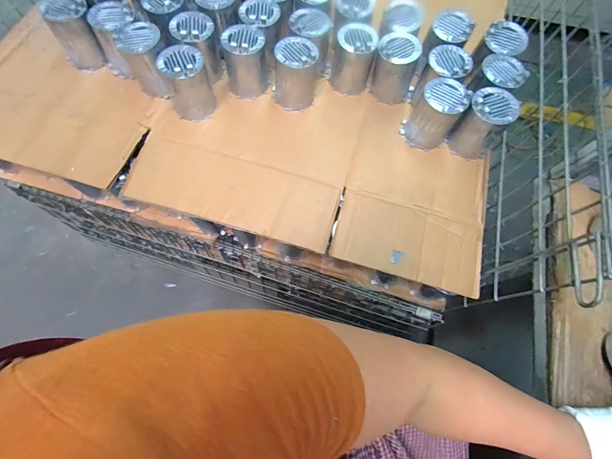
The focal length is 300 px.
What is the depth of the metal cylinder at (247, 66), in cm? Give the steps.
Opposite edges: (241, 24), (247, 98)
Physical span ≈ 16.2 cm
Apparent span = √((247 − 241)² + (98 − 24)²) = 74 px
Distance from the camera = focal length × physical span ÷ apparent span = 300 × 16.2 ÷ 74 = 65.7 cm
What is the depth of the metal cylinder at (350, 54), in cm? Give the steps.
Opposite edges: (359, 22), (347, 95)
Physical span ≈ 16.7 cm
Apparent span = √((359 − 347)² + (95 − 22)²) = 74 px
Distance from the camera = focal length × physical span ÷ apparent span = 300 × 16.7 ÷ 74 = 67.7 cm
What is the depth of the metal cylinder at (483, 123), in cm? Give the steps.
Opposite edges: (509, 92), (452, 152)
Physical span ≈ 17.2 cm
Apparent span = √((509 − 452)² + (152 − 92)²) = 83 px
Distance from the camera = focal length × physical span ÷ apparent span = 300 × 17.2 ÷ 83 = 62.2 cm
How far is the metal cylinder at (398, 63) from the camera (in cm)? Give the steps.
Opposite edges: (406, 32), (382, 102)
Physical span ≈ 16.7 cm
Apparent span = √((406 − 382)² + (102 − 32)²) = 74 px
Distance from the camera = focal length × physical span ÷ apparent span = 300 × 16.7 ÷ 74 = 67.7 cm
